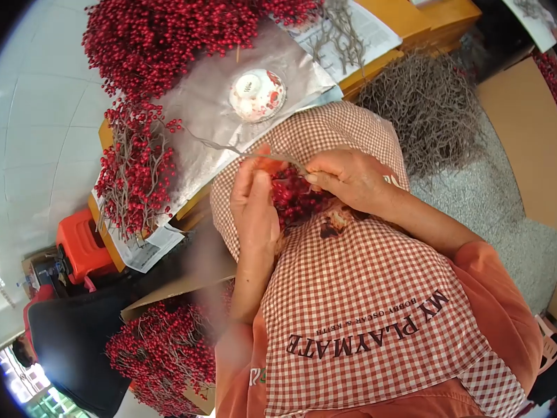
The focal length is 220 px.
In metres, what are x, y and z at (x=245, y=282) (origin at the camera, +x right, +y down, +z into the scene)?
(-0.051, 0.110, 0.309)

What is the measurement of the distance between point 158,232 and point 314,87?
708mm

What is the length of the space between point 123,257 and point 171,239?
351 mm

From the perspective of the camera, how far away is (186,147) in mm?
460

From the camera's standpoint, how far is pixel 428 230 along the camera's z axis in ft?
0.77

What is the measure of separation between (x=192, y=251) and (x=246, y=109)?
98.2 centimetres

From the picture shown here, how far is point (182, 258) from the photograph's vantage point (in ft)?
3.81

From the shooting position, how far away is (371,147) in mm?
489

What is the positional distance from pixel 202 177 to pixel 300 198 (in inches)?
9.09

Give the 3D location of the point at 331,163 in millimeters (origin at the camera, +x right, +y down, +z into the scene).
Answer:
(62, -54, 244)

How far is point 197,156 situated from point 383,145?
46.7cm

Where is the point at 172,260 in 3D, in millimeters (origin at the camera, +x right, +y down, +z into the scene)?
(-664, 317, 1194)

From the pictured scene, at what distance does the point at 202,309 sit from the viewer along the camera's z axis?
56.8cm

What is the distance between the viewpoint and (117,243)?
2.569ft

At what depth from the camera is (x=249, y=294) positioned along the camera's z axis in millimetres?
310

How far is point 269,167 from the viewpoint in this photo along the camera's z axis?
0.30 meters

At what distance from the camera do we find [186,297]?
0.79 meters

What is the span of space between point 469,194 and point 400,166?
0.57m
